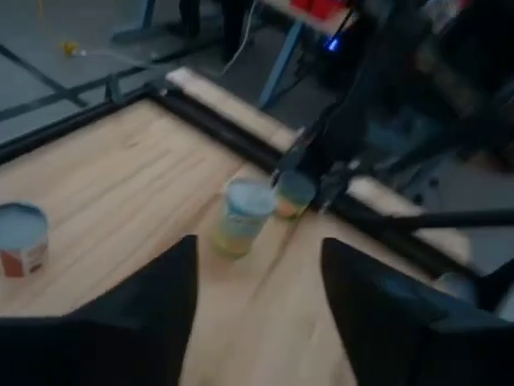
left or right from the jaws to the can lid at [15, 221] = left
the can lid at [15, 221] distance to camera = 36.1 cm
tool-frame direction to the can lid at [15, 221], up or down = down
